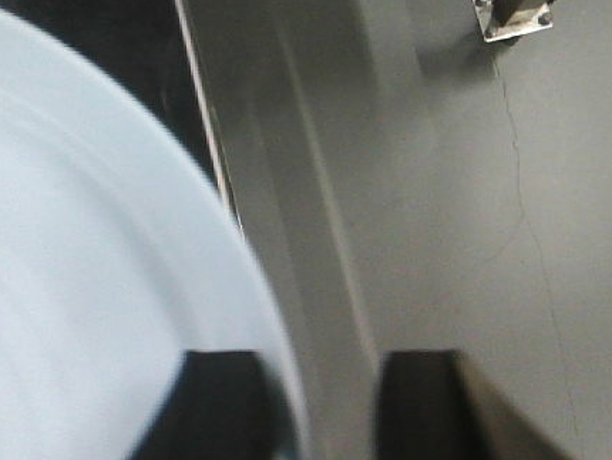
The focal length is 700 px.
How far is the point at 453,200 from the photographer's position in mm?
1011

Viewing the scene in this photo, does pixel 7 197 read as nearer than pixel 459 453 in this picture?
No

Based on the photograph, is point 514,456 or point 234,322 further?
point 234,322

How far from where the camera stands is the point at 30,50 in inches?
5.57

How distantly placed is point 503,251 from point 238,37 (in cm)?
49.7

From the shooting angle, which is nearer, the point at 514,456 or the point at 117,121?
the point at 514,456

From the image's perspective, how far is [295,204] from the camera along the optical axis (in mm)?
1002

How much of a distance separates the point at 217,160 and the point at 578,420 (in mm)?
917

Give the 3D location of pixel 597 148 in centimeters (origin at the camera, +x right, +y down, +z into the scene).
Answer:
(42.7, -11.9, 103.3)

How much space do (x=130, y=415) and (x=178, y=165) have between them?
52mm

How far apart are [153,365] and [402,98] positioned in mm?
933

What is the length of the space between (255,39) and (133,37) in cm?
89.0

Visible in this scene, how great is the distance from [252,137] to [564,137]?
45.8 centimetres

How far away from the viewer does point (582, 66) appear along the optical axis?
105.5 centimetres

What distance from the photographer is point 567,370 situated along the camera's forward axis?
97.5 cm

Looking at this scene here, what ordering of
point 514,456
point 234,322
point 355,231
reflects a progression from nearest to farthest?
point 514,456 < point 234,322 < point 355,231

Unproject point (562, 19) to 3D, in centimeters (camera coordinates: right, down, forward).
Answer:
(39.1, -32.1, 106.8)

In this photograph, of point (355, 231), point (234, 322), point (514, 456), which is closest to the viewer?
point (514, 456)

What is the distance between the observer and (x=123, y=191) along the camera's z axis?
0.146 m

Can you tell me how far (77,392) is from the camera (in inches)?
5.74

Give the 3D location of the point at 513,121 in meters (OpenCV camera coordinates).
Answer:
(0.305, -0.160, 1.036)

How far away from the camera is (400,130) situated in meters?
1.027

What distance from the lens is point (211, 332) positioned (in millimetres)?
139
